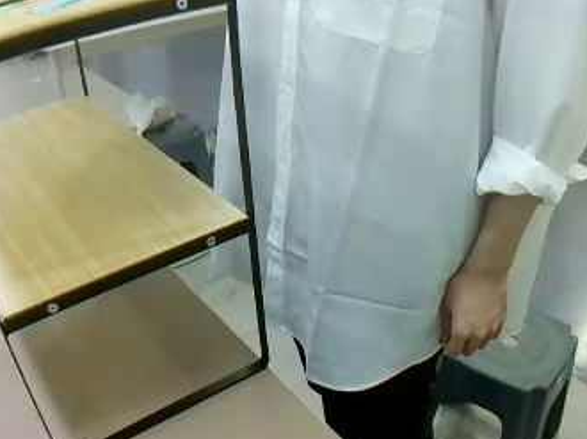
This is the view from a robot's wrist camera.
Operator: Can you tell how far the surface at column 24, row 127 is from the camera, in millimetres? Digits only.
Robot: 704
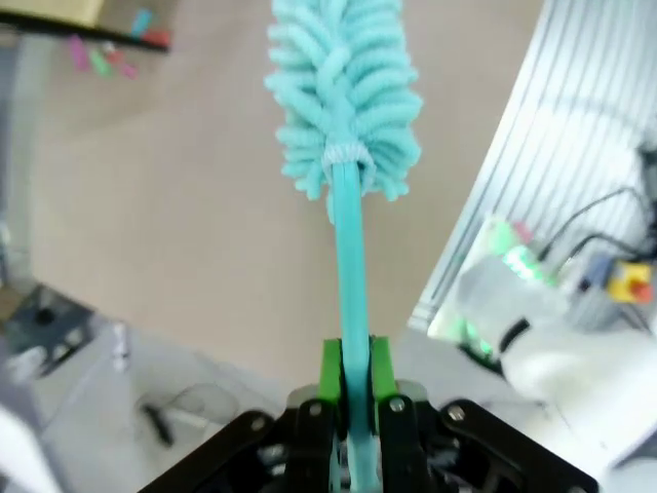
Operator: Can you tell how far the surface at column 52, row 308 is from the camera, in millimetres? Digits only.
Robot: 1551
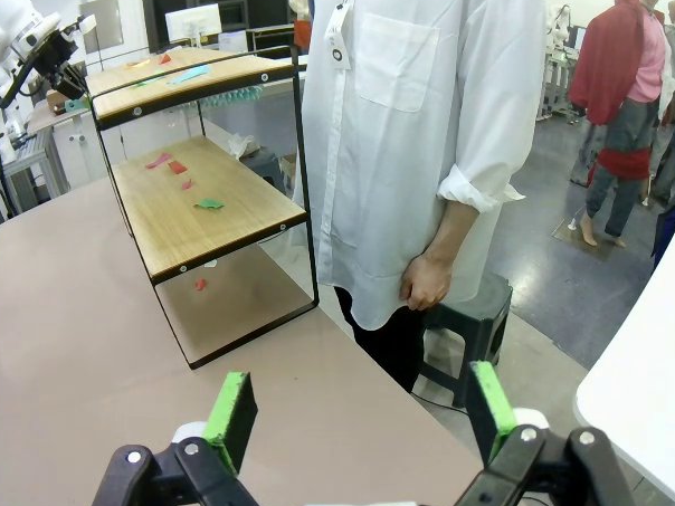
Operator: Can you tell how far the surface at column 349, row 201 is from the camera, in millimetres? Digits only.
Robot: 683
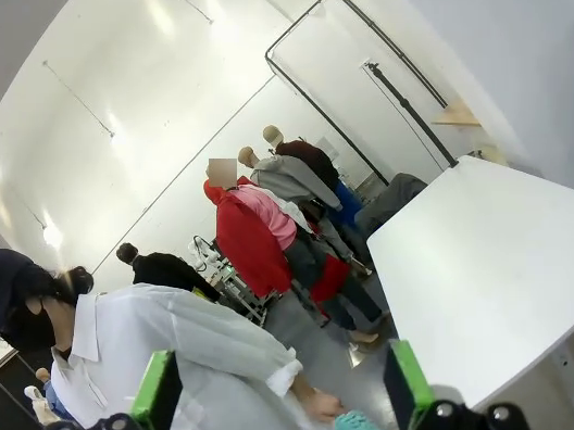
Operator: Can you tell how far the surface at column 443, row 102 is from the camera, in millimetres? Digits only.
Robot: 3492
